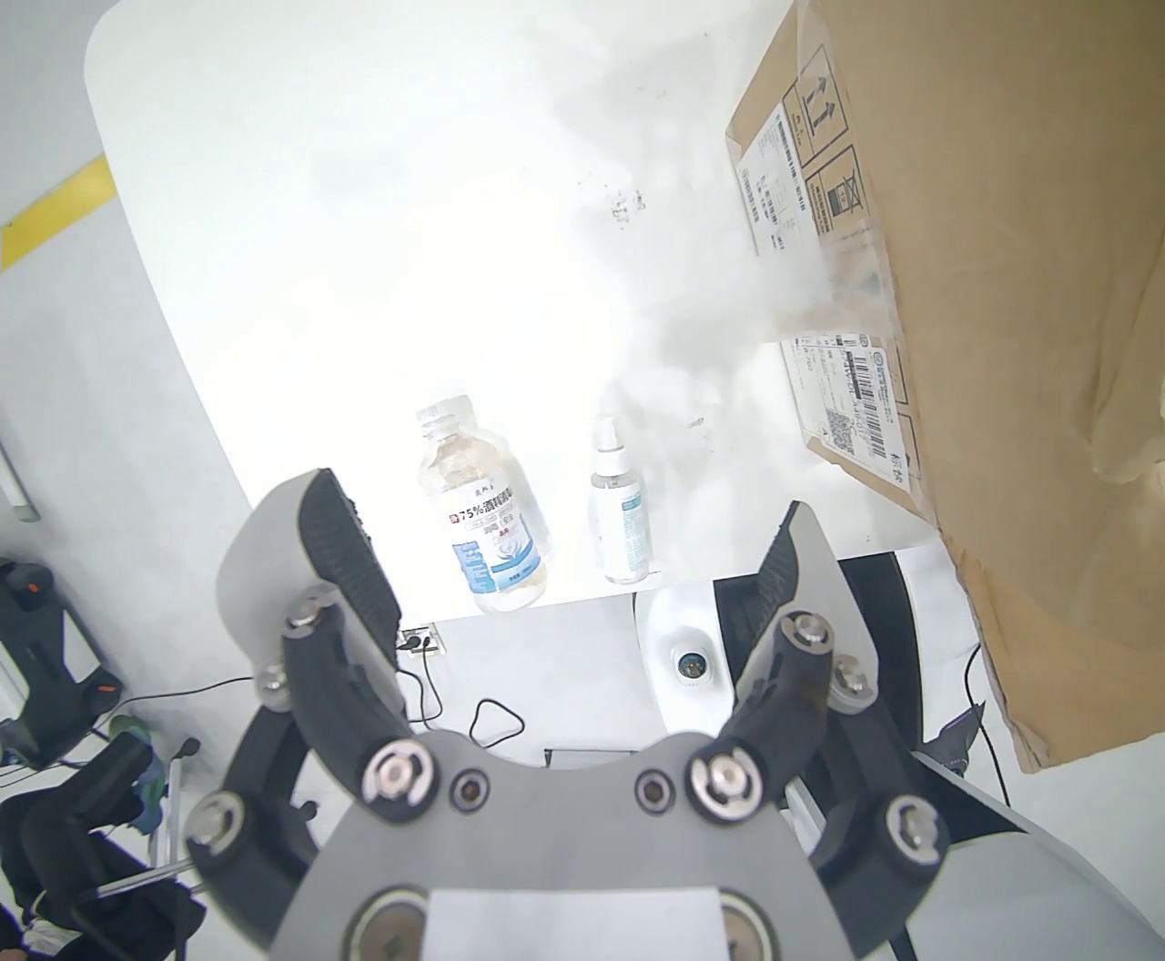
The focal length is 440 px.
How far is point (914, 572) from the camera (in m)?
0.669
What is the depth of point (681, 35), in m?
0.265
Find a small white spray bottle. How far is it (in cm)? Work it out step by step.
Location: (619, 522)
Edge pixels: (607, 416), (629, 582)
Apparent size = sqrt((629 - 607)^2 + (582 - 416)^2) = 167 px
Real size: about 13.9 cm
Distance from the camera = focal length * real size / apparent size = 440 * 13.9 / 167 = 36.6 cm
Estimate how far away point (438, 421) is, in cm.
33.4
